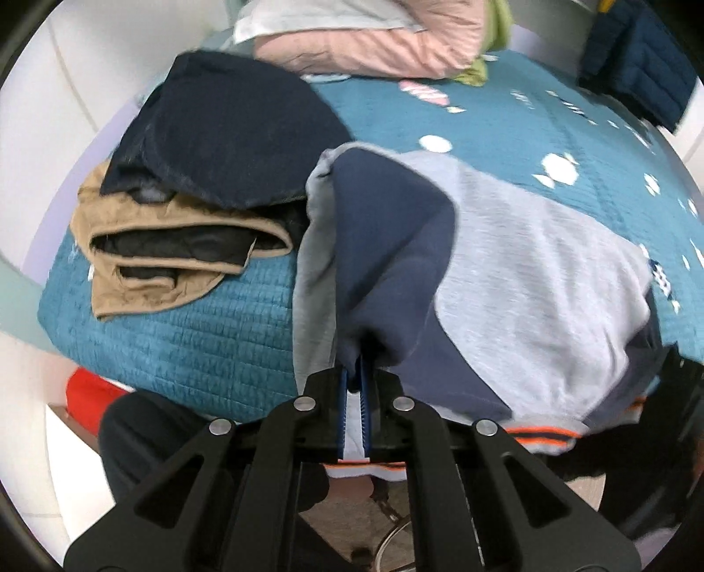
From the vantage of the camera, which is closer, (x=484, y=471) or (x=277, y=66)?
(x=484, y=471)

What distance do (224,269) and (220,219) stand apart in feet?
0.14

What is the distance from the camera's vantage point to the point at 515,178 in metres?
0.30

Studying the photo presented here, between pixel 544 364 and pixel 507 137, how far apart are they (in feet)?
1.21

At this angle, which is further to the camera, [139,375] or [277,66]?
[277,66]

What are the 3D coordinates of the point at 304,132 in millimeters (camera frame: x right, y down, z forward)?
(-50, -158, 245)

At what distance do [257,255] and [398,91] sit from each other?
396 mm

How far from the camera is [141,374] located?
7.83 inches

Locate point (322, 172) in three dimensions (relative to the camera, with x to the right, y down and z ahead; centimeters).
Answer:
(-2.3, -8.6, 19.2)

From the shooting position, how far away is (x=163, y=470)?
4.4 centimetres

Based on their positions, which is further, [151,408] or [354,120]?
[354,120]

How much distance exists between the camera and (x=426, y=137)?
1.096 feet

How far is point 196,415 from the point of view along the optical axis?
7.66 inches

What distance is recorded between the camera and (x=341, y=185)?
174mm

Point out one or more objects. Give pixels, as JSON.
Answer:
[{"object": "blue jacket", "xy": [637, 74]}]

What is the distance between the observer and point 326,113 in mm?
283

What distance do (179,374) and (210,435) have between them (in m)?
0.19

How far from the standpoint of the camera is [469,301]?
0.674ft
